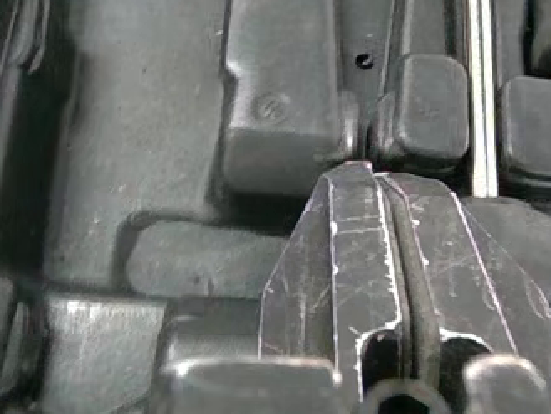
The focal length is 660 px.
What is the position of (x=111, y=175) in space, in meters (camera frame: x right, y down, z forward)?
(-0.030, -0.006, 0.124)

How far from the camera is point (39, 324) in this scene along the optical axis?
0.345ft

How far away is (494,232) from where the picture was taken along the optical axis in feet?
0.305

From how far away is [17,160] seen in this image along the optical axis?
112 millimetres

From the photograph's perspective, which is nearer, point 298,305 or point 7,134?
point 298,305

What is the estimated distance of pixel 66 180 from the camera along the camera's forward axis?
0.404 ft

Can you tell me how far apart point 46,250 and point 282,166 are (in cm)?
4.3

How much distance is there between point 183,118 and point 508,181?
0.202 ft

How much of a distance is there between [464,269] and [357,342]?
0.66 inches

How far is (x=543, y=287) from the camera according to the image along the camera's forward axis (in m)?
0.091

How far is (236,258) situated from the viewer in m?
0.119

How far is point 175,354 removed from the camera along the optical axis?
97 mm

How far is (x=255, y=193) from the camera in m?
0.112

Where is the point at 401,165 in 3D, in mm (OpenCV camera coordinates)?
(21, -7, 110)

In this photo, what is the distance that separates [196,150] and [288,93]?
0.024 m

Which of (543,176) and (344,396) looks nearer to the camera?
(344,396)

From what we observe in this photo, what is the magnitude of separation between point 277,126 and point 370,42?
3.1cm

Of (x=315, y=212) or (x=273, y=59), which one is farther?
(x=273, y=59)

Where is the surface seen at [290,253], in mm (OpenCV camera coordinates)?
(2, 6, 82)

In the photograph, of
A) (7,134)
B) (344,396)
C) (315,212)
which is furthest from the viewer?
(7,134)

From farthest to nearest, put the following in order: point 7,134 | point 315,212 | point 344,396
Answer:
point 7,134
point 315,212
point 344,396

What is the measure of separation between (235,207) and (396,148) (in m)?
0.030

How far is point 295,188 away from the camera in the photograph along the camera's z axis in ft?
0.364
